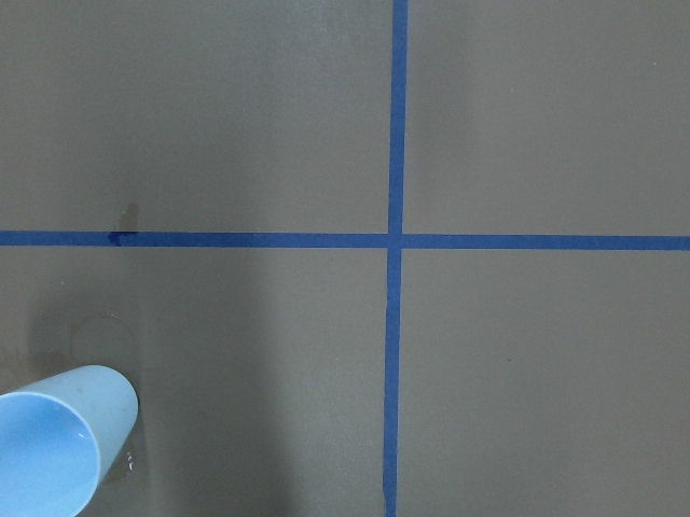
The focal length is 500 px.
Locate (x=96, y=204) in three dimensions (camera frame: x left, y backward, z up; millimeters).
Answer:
(167, -333, 35)

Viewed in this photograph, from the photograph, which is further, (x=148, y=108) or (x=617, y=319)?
(x=617, y=319)

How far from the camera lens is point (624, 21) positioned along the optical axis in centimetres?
33.6

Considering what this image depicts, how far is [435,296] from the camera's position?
34.7cm

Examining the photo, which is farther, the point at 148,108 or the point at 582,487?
the point at 582,487

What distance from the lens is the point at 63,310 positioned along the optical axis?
33.8 centimetres

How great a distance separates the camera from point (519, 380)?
1.161 ft

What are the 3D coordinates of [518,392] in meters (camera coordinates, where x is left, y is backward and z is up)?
(-0.123, -0.355, -0.097)

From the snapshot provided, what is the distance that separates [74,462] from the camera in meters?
0.321

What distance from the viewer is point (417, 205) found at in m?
0.341

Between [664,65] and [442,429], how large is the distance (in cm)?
29.6

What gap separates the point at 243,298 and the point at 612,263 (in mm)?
260

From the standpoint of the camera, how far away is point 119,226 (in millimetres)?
335

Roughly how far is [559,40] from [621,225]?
5.30 inches

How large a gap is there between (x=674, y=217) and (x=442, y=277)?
0.169 m

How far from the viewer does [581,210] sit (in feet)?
1.134

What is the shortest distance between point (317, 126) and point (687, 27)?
262 millimetres

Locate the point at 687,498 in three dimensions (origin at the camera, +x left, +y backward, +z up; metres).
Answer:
(-0.254, -0.366, -0.180)

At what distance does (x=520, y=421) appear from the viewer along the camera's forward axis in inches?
14.03

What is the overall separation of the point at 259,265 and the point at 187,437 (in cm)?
13.2
